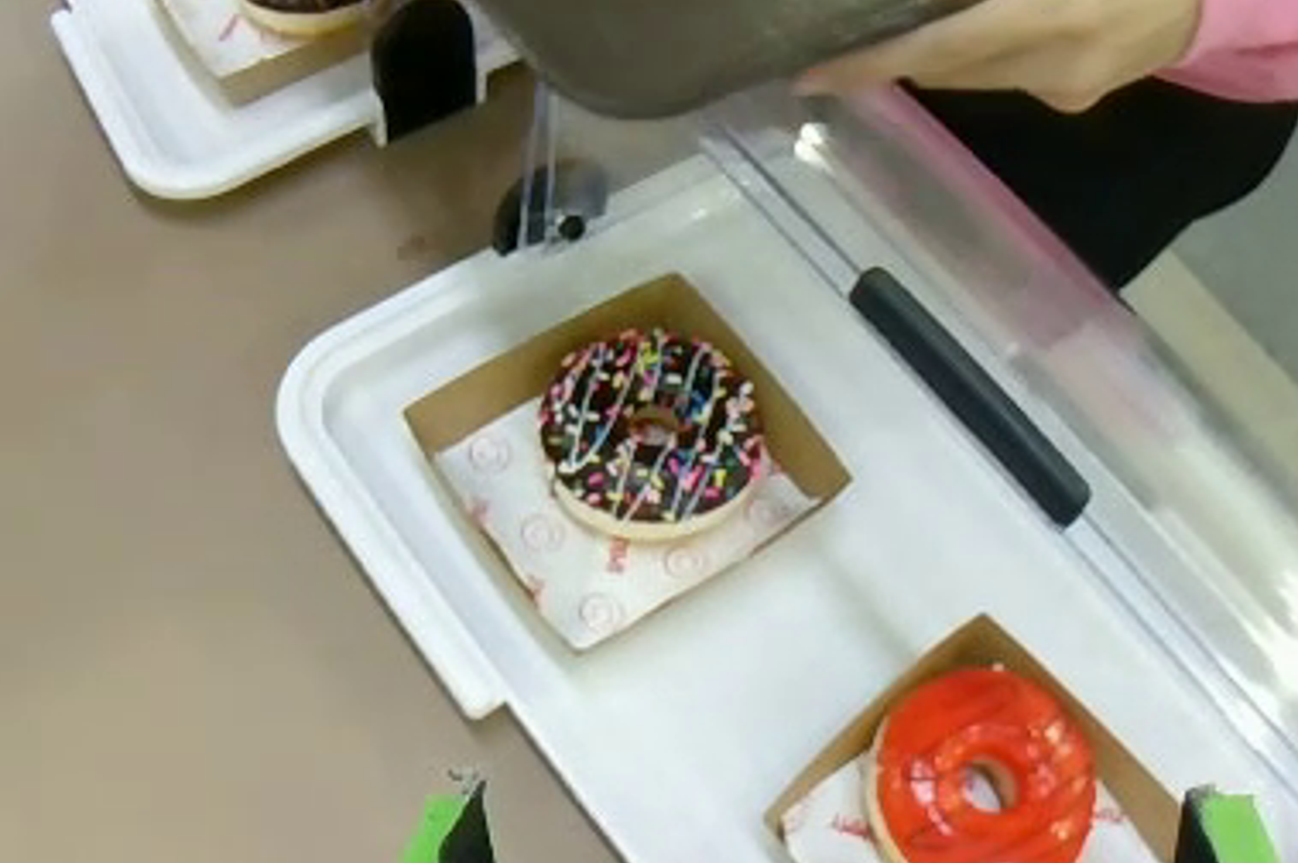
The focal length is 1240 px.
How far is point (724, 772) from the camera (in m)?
0.47
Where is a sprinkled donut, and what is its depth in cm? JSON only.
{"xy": [652, 433], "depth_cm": 50.2}
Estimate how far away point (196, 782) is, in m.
0.43
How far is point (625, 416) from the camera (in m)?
0.50
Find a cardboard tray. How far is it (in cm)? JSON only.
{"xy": [981, 642], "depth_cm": 49.5}
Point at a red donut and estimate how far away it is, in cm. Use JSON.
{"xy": [988, 727], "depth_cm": 47.1}
